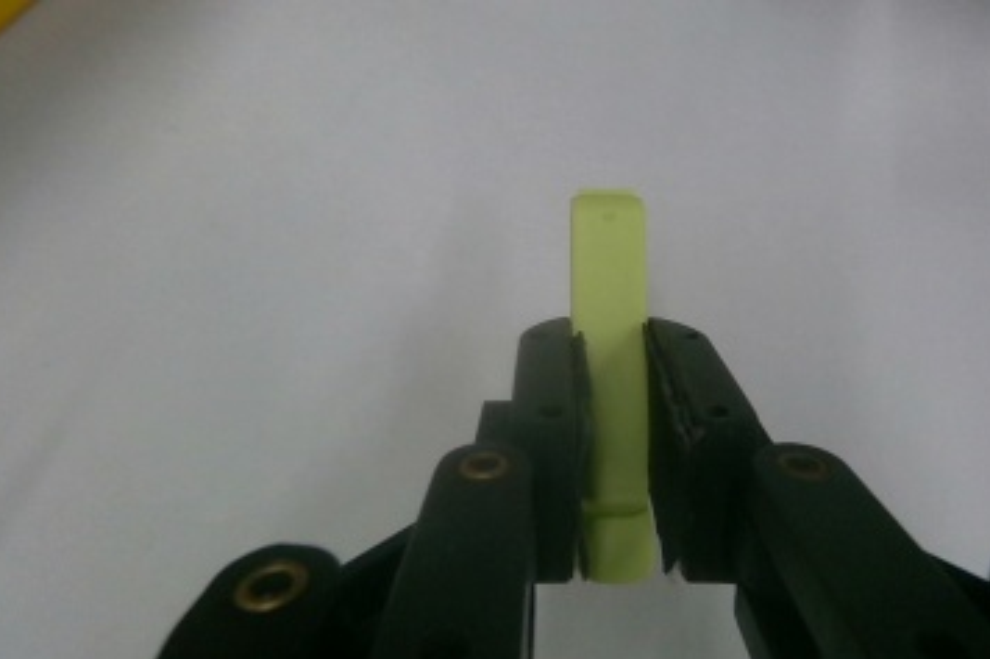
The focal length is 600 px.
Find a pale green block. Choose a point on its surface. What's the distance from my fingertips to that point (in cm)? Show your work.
Where the fingertips would meet: at (605, 368), depth ≈ 11.2 cm
Pale green block: at (610, 285), depth ≈ 8.8 cm
Forward = object depth − fingertip depth = 8.8 − 11.2 = -2.4 cm
Right of the fingertips ≈ -0.2 cm
Down from the fingertips ≈ -1.4 cm
Straight-line distance = √(forward² + right² + down²) = √((-2.4)² + (-0.2)² + (-1.4)²) = 2.8 cm
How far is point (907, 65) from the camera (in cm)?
21.8
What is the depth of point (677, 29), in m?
0.22
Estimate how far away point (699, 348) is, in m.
0.09
